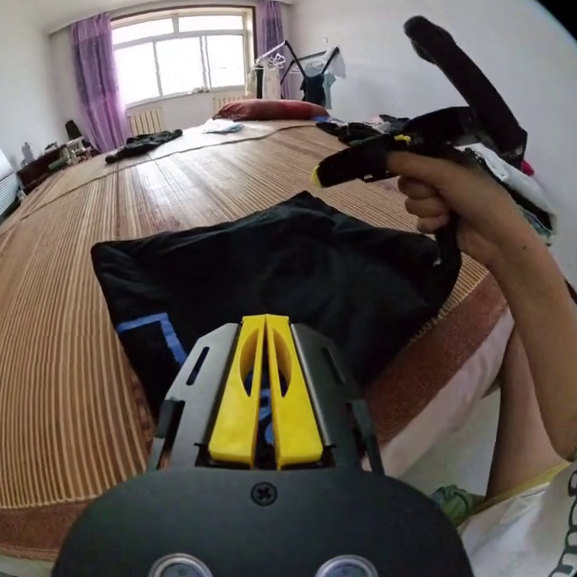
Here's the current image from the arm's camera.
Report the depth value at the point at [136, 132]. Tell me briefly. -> 339.1 centimeters or so.
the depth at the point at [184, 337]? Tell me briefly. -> 24.0 centimeters.
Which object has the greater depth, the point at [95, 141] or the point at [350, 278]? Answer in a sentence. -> The point at [95, 141] is more distant.
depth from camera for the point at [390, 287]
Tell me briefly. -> About 31.7 centimeters from the camera.
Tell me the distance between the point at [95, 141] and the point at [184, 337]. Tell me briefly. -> About 505.9 centimeters, straight-line.
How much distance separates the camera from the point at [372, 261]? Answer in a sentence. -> It's roughly 35.8 centimeters from the lens.
